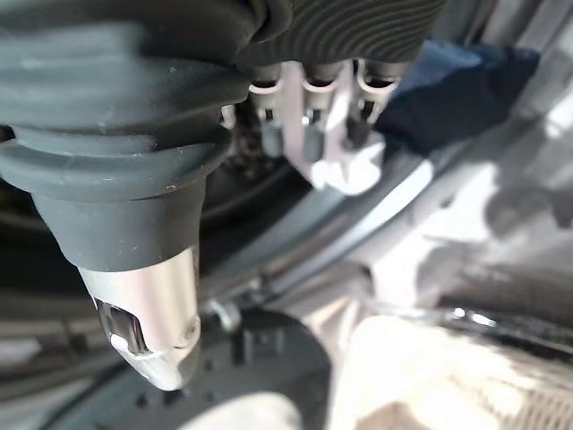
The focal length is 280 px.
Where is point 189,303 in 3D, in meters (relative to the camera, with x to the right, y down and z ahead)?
(-0.025, 0.022, 0.084)

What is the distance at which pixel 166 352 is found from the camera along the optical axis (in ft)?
0.279

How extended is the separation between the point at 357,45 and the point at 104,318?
107mm

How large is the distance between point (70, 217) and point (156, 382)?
0.064 metres

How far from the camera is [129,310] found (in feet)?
0.246

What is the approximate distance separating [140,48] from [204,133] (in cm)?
2.0

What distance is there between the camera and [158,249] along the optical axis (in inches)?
2.71

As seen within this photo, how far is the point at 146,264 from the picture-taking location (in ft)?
0.228

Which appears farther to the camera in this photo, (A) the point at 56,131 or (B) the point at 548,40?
(B) the point at 548,40

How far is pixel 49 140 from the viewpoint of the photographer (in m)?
0.052

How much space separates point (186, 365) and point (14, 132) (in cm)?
7.8

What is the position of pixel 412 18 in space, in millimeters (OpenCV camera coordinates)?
(39, -59, 80)

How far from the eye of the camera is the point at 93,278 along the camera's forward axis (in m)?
0.071

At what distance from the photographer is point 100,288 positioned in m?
0.073

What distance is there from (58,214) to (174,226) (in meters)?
0.023

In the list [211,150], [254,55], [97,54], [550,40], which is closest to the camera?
[97,54]

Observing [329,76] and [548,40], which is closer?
[329,76]

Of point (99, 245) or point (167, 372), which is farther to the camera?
point (167, 372)

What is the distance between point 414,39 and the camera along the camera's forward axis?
0.091 m

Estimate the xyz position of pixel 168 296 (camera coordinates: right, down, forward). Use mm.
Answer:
(-28, 18, 77)

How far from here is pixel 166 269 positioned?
0.073m

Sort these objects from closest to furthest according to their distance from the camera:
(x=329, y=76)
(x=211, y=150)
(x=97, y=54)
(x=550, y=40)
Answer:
1. (x=97, y=54)
2. (x=211, y=150)
3. (x=329, y=76)
4. (x=550, y=40)

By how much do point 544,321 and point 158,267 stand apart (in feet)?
1.488
